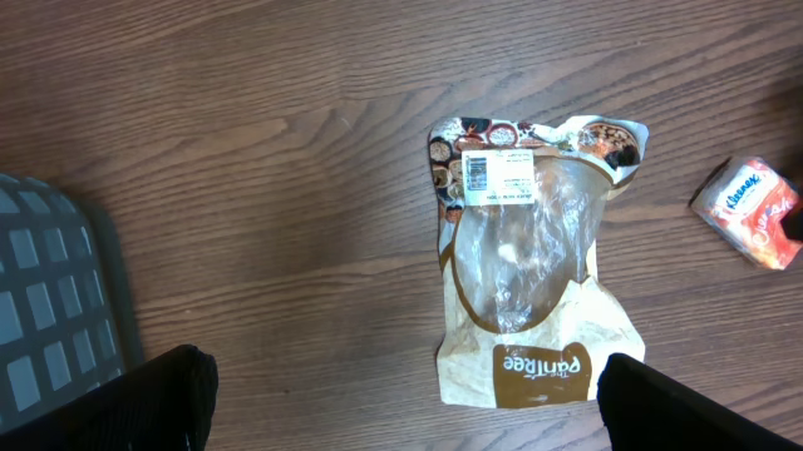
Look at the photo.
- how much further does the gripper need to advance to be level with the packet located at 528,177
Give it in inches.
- 7.7 in
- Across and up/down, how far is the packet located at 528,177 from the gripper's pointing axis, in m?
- 0.087 m to the right, 0.020 m down
